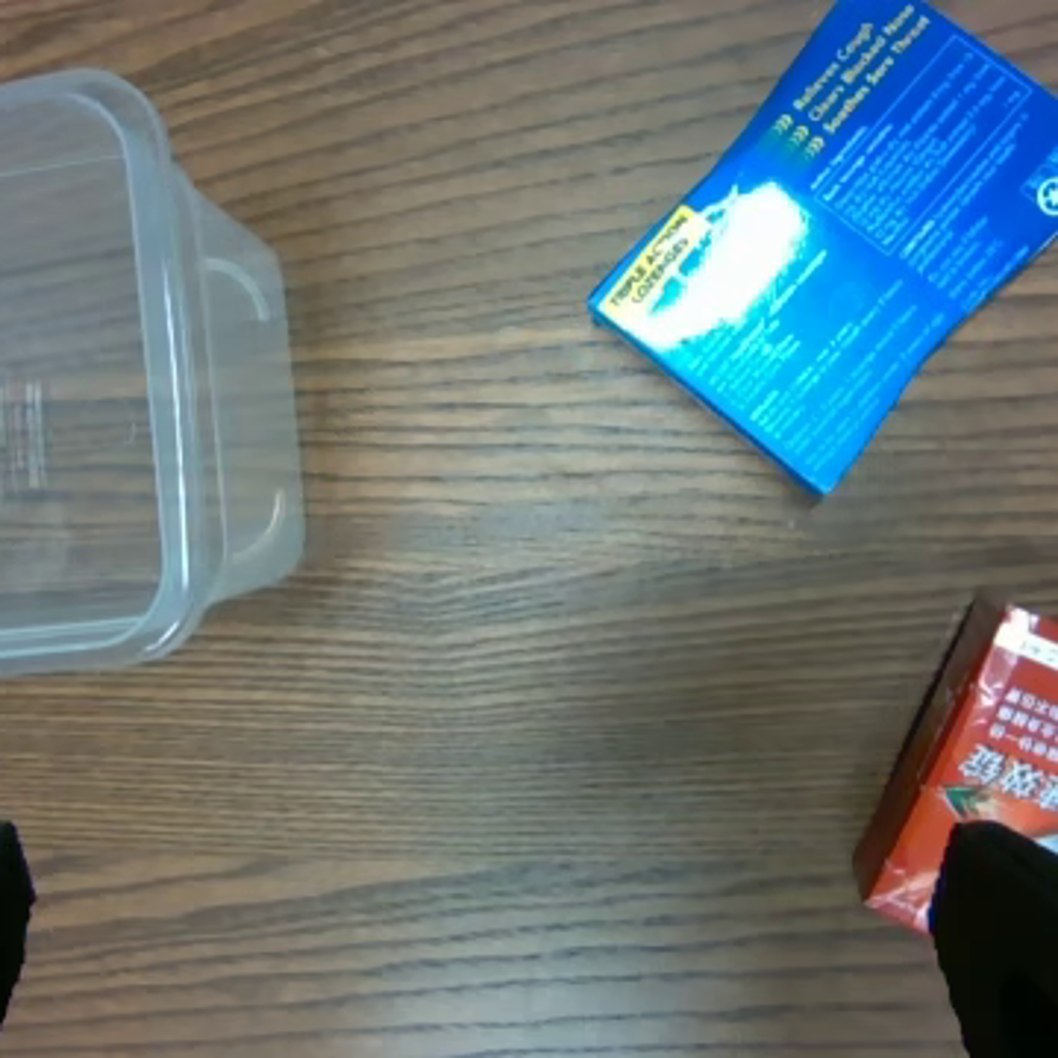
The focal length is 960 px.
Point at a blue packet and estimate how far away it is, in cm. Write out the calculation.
Position in the image: (909, 171)
Opposite edges: (712, 403), (1002, 60)
Size in the image = √((1002 - 712)² + (403 - 60)²) = 449 px
Physical size ≈ 11.0 cm
Distance = focal length · physical size / size in the image = 960 · 11.0 / 449 = 23.5 cm
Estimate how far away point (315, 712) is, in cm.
30.5
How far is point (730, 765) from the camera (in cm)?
27.9
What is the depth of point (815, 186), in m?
0.241
